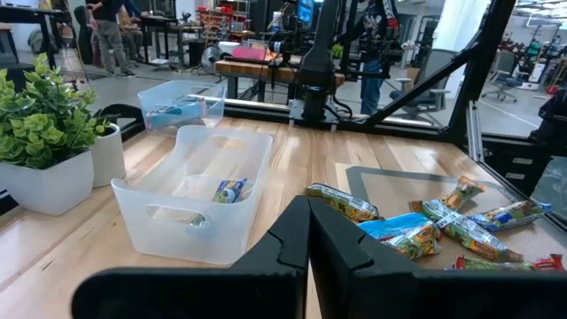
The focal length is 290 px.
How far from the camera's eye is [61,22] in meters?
3.628

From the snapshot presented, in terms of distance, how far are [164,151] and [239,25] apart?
3787 millimetres

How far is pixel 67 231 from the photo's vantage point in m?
0.324

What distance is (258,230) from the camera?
1.174 feet

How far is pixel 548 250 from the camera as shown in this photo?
0.367 meters

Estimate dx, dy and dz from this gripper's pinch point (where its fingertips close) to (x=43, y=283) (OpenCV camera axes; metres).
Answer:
(-0.232, 0.092, 0.151)

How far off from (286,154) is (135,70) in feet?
14.948

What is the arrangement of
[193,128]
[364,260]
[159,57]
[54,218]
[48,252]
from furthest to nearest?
1. [159,57]
2. [193,128]
3. [54,218]
4. [48,252]
5. [364,260]

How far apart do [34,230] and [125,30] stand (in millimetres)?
4676

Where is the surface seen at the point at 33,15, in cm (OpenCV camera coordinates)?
(-302.5, -175.2, 340.7)

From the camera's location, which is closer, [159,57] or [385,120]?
[385,120]

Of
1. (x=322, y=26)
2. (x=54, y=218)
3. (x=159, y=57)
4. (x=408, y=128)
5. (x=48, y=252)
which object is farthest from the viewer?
(x=159, y=57)

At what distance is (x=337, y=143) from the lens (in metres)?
0.657

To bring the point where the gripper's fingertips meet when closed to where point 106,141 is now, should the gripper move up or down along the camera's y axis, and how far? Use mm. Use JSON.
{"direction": "up", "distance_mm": 47}

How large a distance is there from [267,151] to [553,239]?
407mm

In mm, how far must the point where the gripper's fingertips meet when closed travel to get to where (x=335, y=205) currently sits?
299

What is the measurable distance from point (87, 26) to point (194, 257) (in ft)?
16.100

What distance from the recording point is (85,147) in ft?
1.171

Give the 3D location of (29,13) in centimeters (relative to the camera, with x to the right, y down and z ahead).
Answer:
(-304.8, -176.2, 338.7)

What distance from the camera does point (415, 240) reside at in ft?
1.064

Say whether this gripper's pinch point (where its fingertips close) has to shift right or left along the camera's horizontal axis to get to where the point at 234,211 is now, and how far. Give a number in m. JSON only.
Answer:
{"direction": "left", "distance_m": 0.058}

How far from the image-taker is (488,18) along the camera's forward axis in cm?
61.7

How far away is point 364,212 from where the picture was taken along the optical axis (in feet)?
1.235

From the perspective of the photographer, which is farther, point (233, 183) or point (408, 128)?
point (408, 128)

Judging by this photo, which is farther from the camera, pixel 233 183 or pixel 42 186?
pixel 233 183

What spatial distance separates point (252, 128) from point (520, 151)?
0.694 metres

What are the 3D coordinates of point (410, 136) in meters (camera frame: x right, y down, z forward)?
(0.325, -0.065, 0.745)
